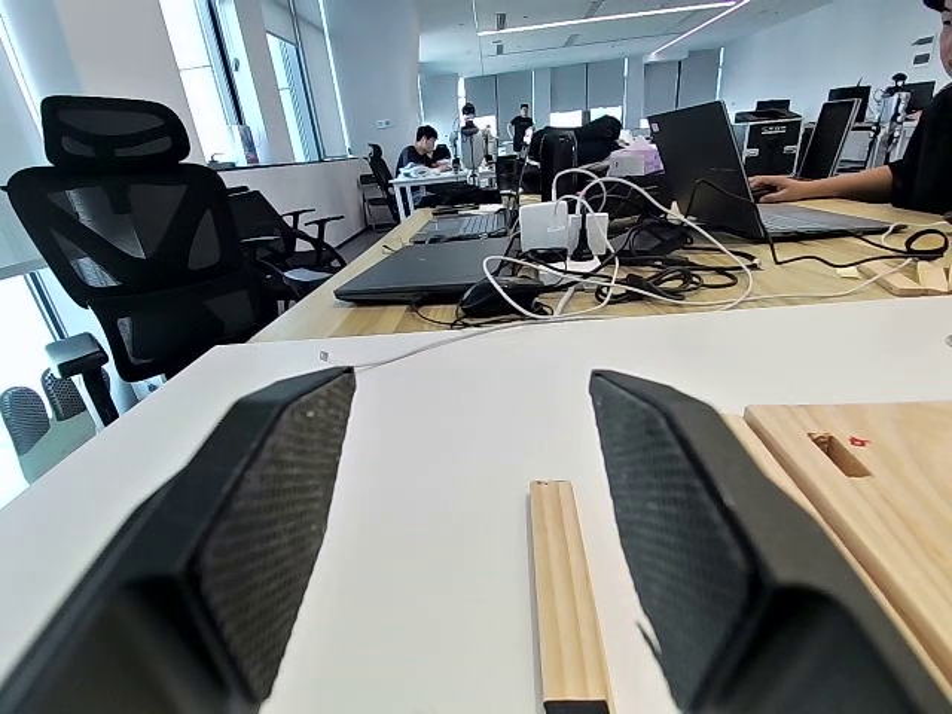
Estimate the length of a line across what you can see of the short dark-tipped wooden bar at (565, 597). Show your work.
Physical size: about 2.4 cm
Edges: (534, 600), (592, 595)
Size in pixels = sqrt((592 - 534)^2 + (600 - 595)^2) = 58 px
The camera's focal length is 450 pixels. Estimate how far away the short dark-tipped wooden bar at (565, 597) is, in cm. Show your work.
Distance from the camera = focal length * physical size / size in pixels = 450 * 2.4 / 58 = 18.6 cm
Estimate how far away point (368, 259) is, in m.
0.958
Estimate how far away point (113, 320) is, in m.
1.070
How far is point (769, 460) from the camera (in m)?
0.240
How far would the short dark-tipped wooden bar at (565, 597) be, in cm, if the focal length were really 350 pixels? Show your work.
Distance from the camera = focal length * physical size / size in pixels = 350 * 2.4 / 58 = 14.5 cm
